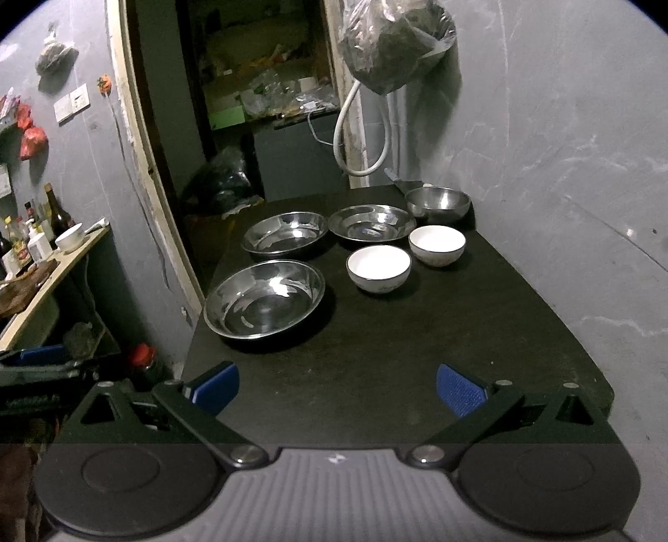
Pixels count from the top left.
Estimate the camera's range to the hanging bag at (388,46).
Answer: I'd say 0.422 meters.
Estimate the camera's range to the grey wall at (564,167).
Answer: I'd say 0.271 meters.
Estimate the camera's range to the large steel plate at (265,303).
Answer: I'd say 0.411 meters.
